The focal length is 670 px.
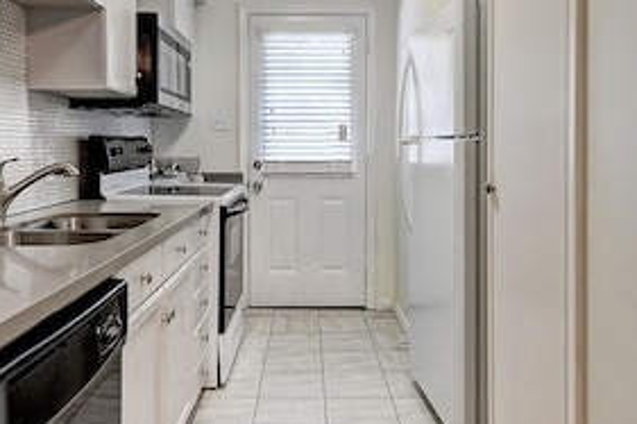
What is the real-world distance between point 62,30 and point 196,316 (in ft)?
4.12

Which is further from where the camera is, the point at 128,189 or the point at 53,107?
the point at 128,189

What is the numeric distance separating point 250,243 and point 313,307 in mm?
655

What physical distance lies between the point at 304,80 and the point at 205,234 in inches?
81.9

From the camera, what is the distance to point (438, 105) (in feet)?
8.94

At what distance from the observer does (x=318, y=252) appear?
4.89m

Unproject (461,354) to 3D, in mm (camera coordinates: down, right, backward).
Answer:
(526, 531, -2560)

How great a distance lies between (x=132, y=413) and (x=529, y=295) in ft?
3.62

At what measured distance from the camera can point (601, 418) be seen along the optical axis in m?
1.43

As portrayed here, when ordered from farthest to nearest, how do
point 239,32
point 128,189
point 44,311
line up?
point 239,32 > point 128,189 > point 44,311

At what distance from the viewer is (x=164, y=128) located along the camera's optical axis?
466cm

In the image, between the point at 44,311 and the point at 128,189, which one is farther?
the point at 128,189

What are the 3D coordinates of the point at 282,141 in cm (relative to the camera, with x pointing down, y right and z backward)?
(-52, -27, -483)

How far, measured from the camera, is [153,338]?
2.03 m

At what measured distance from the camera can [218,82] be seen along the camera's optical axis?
4.74 m

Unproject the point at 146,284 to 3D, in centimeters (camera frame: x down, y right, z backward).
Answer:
(20, -48, -187)

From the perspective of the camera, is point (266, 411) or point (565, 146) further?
point (266, 411)

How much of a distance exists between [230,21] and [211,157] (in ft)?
3.27

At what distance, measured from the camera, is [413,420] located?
296cm

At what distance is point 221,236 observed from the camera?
10.9 feet

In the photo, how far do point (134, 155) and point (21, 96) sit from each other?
43.7 inches

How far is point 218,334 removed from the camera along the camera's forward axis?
328 centimetres

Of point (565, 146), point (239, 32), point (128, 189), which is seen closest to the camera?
point (565, 146)
